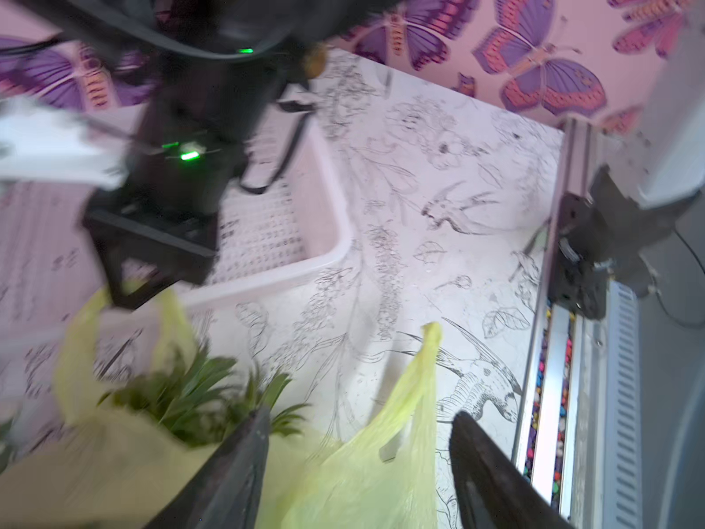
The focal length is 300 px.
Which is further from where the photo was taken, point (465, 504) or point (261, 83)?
point (261, 83)

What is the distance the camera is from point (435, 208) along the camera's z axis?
46.3 cm

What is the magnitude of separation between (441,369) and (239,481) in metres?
0.316

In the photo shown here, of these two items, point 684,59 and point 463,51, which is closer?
point 684,59

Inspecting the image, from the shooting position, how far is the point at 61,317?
0.353 meters

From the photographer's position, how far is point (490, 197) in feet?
1.576

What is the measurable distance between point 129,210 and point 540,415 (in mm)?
424

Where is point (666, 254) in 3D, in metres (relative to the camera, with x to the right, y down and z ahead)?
(0.488, -0.015, 0.444)

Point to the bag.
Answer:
[409,403]

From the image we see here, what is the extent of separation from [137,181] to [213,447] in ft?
0.588

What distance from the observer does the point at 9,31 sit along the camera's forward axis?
38.2 cm

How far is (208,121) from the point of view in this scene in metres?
0.159

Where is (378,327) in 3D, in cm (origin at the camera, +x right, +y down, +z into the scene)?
(3.3, 7.3, 37.2)

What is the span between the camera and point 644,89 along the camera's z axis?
1.613ft

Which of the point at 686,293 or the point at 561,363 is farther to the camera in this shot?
the point at 686,293

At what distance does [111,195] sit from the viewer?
0.547 ft

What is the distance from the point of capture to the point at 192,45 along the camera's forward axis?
0.450 ft
